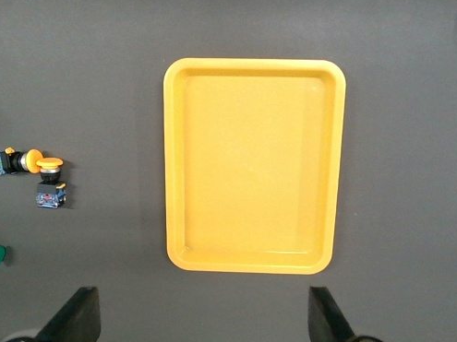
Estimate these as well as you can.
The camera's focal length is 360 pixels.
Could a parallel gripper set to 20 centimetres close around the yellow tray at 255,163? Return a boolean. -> false
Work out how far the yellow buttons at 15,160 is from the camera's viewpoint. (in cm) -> 57.0 centimetres
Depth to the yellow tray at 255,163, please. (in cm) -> 57.1 centimetres
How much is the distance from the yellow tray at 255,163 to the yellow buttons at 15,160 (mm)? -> 385 millimetres
